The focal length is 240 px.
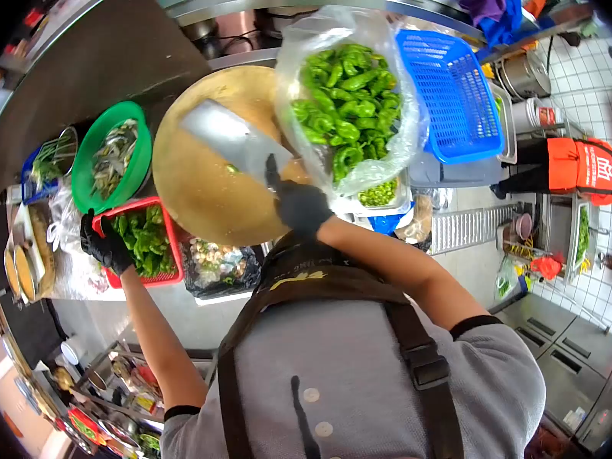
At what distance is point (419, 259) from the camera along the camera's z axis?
0.331 meters

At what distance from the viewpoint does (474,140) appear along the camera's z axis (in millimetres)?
593

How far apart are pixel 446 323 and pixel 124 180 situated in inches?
26.85

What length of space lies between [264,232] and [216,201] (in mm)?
132

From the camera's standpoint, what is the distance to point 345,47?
1.602 feet

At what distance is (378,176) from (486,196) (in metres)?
1.919

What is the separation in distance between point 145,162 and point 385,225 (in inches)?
40.49

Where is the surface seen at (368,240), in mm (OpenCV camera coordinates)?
(100, 18, 369)

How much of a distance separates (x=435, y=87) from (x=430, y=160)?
25.0 centimetres

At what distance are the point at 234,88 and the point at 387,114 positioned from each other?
1.167ft

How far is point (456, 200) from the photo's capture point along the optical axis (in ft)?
5.202

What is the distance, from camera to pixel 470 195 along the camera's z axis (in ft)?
5.282

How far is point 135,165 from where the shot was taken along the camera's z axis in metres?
0.455

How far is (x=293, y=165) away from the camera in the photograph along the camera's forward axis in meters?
0.506

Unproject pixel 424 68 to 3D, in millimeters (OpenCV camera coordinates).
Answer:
(364, -509, 543)

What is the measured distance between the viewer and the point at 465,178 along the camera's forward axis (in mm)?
654

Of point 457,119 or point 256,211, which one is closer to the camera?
point 256,211

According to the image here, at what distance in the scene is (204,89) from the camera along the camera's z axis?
17.99 inches

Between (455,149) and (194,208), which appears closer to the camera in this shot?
(194,208)

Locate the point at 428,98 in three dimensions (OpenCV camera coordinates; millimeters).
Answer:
(365, -399, 561)
